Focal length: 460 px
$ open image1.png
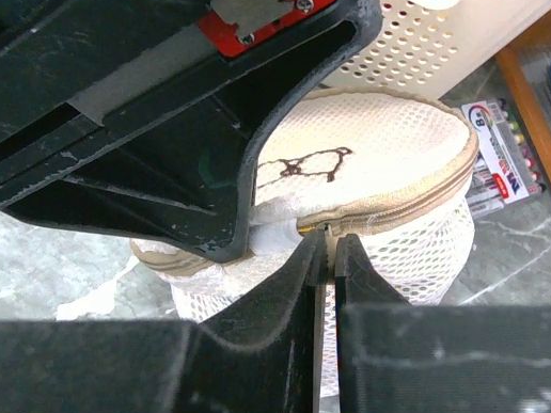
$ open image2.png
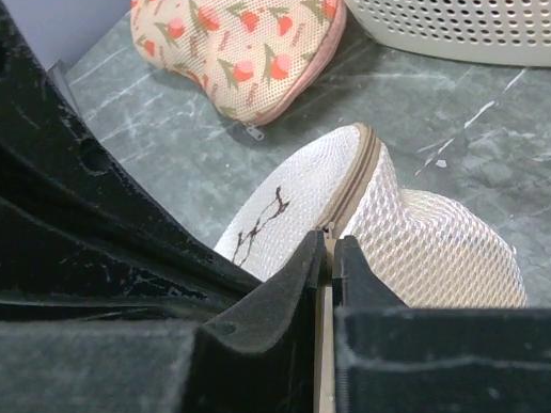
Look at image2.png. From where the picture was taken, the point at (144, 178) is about fifty-two centimetres away.
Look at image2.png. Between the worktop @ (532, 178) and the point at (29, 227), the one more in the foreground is the point at (29, 227).
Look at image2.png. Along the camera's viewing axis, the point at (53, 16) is sixty-seven centimetres out.
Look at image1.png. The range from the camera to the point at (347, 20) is seven centimetres.
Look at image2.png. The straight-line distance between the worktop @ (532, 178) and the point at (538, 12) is eleven centimetres.
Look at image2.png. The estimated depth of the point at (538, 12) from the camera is twenty-six centimetres.
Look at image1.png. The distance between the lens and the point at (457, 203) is seventeen centimetres.
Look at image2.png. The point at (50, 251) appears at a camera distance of eleven centimetres.
